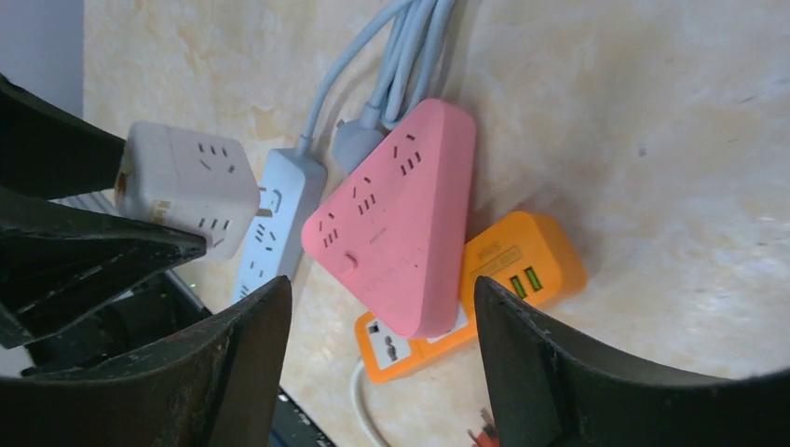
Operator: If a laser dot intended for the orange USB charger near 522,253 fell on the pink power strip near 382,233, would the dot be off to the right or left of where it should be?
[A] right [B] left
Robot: [B]
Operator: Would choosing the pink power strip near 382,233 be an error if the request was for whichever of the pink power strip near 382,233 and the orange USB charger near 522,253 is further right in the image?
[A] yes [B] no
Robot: [A]
